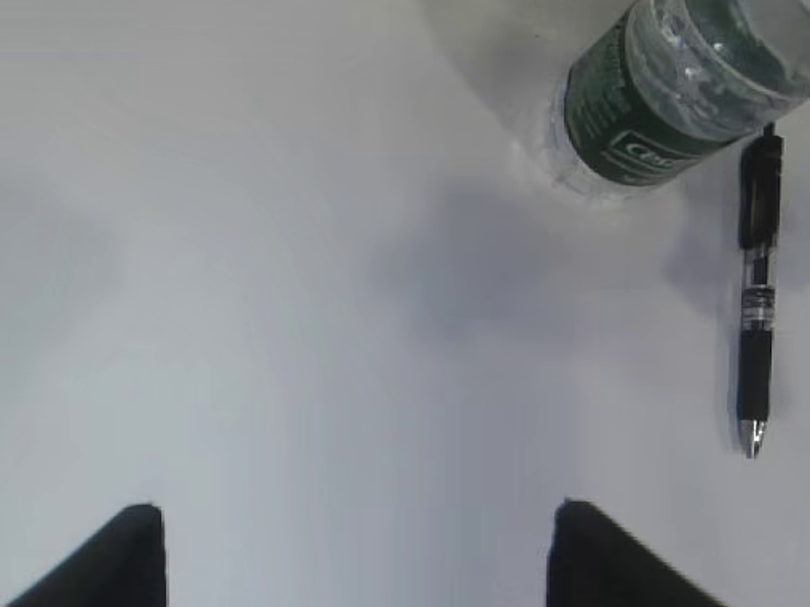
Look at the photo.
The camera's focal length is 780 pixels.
Q: Are my finger tips less than 0.15 meters off from the bottle at [692, 71]? True or false?
A: False
Q: Say how far the tool tip is from the pen at [764, 155]. In m, please. Digits only.
A: 0.306
